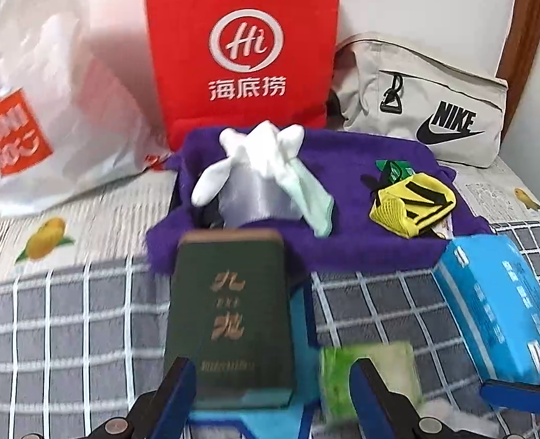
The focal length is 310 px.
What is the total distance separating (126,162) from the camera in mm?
361

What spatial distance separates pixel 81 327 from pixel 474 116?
0.601 m

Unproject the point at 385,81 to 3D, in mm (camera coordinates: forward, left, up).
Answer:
(415, -166, 213)

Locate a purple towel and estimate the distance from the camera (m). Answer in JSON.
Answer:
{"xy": [334, 240], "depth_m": 0.266}

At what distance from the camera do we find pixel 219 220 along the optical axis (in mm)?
309

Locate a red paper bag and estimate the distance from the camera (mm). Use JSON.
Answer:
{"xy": [243, 42], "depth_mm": 339}

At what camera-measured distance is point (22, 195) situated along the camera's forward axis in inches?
12.12

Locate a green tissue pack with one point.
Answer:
[345,364]

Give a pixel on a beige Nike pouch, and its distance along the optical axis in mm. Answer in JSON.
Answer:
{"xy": [432, 103], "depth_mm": 408}

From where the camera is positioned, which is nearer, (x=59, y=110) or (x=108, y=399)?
(x=108, y=399)

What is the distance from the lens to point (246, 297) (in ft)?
0.632

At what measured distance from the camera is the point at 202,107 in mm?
393

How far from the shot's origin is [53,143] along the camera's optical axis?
0.273m

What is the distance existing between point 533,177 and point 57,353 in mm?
916

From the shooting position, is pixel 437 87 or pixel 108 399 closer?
pixel 108 399

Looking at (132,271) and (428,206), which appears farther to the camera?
(428,206)

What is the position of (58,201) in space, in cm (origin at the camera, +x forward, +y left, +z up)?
(33.6, 26.7, 3.6)

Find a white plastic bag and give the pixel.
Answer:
(23, 98)

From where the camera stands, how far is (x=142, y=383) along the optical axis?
19.8 cm

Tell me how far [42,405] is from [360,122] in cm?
51.7

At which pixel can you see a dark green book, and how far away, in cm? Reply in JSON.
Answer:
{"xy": [232, 313], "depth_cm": 18.4}

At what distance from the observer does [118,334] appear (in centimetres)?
22.3

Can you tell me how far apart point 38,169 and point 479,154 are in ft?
2.121
